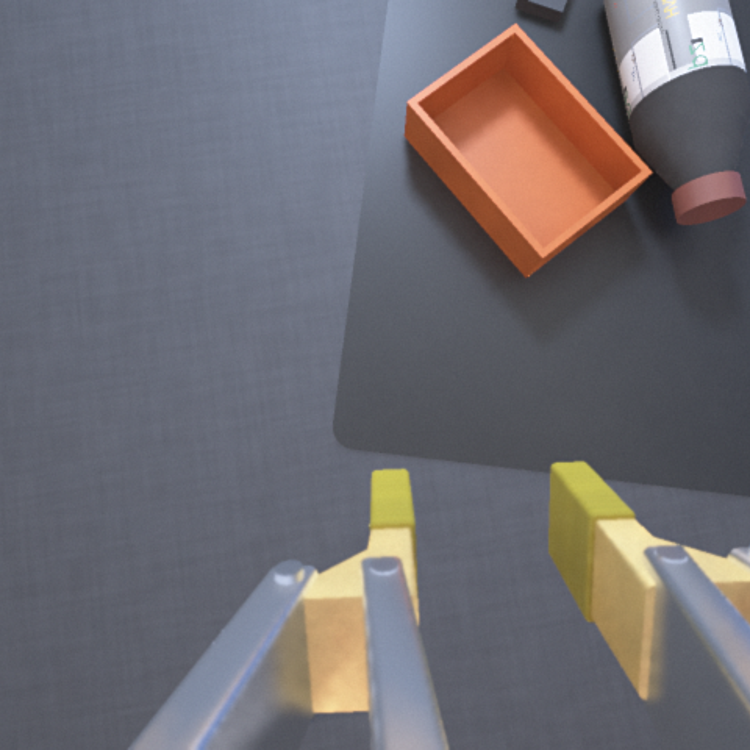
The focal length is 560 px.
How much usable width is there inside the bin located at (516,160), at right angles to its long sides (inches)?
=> approximately 2.5 in
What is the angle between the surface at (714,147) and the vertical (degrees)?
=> approximately 63°
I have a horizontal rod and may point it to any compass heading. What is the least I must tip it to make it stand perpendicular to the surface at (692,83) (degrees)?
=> approximately 65°
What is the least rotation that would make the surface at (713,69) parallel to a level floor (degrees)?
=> approximately 4°
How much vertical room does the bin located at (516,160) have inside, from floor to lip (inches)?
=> approximately 1.0 in
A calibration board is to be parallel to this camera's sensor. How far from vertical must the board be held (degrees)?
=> approximately 81°
